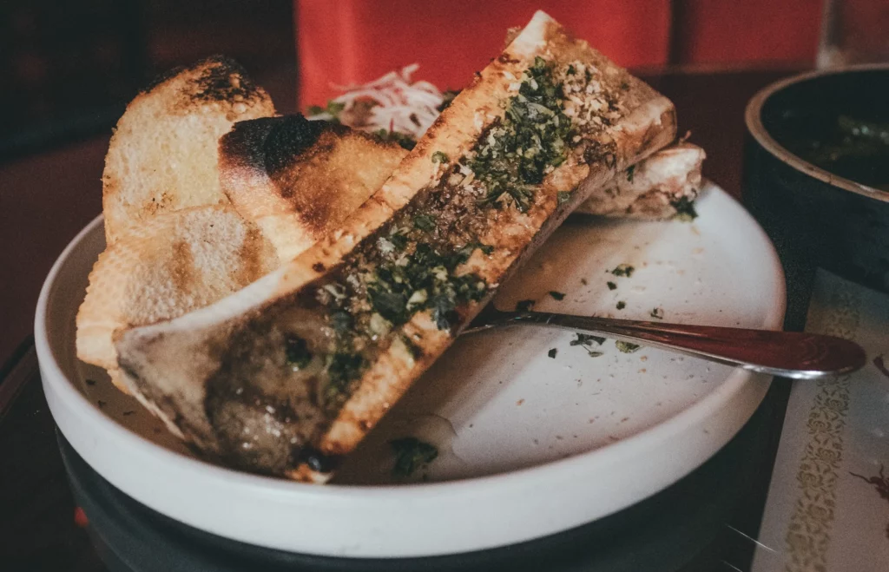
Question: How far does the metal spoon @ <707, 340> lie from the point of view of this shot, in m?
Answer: 0.27

